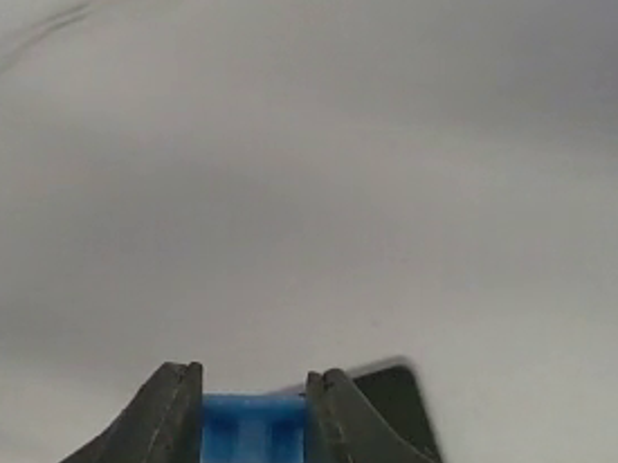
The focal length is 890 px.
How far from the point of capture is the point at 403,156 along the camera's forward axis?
0.26 m

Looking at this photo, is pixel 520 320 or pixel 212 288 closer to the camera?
pixel 520 320

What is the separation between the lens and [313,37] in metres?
0.27

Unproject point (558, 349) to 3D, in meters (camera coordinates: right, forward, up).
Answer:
(0.070, 0.248, -0.033)

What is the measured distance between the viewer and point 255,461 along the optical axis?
14.4 cm

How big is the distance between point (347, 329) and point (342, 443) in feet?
0.54

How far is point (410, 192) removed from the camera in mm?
263

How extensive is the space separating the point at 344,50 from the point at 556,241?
0.277ft

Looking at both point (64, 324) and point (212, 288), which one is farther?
point (64, 324)

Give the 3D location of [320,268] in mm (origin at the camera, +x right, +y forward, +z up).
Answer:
(3, 273, -12)

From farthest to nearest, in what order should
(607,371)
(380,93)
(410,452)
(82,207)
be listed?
1. (82,207)
2. (380,93)
3. (607,371)
4. (410,452)

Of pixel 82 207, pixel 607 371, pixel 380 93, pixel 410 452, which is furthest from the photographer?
pixel 82 207

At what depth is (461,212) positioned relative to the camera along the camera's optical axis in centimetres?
25.8

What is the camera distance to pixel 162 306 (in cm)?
29.2

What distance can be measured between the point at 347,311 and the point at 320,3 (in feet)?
0.31

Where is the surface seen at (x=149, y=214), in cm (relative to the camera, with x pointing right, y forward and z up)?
(-5.3, 29.4, 0.5)

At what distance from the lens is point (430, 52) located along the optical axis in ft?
0.86

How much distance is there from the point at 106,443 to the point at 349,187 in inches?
6.90

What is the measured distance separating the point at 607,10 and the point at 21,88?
0.20 metres

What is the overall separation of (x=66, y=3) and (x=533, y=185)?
0.558 ft

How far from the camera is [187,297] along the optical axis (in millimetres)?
289

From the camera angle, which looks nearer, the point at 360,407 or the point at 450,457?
the point at 360,407

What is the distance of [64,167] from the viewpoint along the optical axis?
12.04 inches
